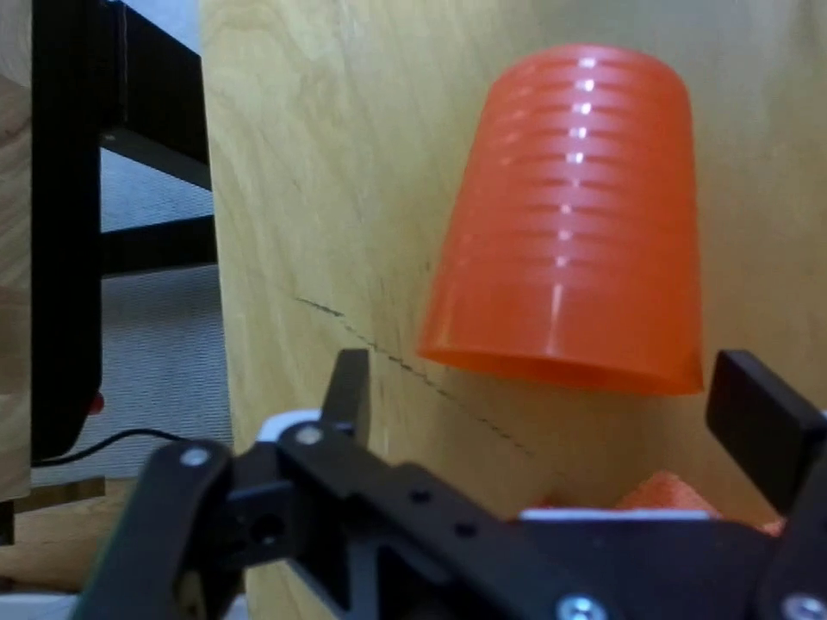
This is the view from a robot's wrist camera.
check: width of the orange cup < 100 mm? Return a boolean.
True

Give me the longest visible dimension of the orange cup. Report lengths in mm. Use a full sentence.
Measured along its longest side, the orange cup is about 98 mm.

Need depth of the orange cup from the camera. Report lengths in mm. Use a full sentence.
Seen from the camera, the orange cup lies at a depth of 147 mm.

